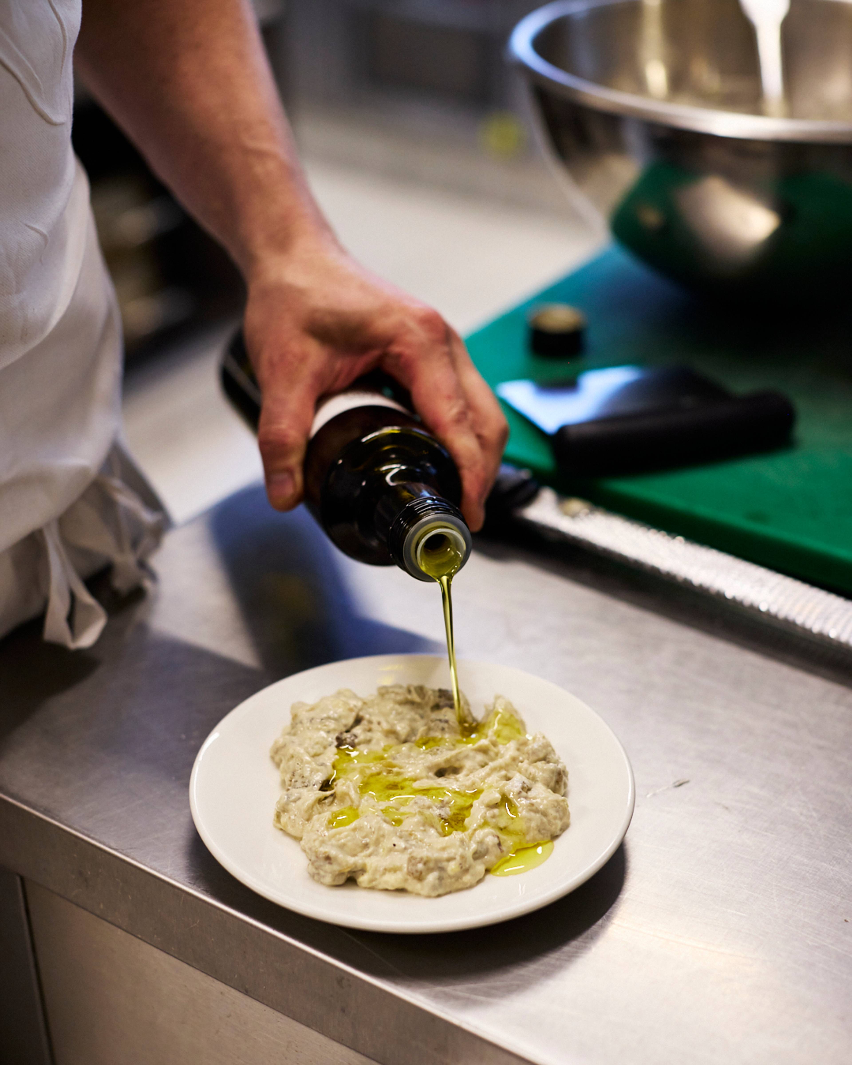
Query: How far should the jaws open to grab the dark glass bottle located at x=373, y=473 in mm? No need to be exact. Just the number.
Result: 73
Query: Find the depth of the white ceramic plate located at x=282, y=860. Give it in mm. No need to be exact. Just the number.
Result: 709
Query: How much does the white ceramic plate located at x=282, y=860 measure along its longest side in mm? No need to be exact. Just the number.
Result: 201
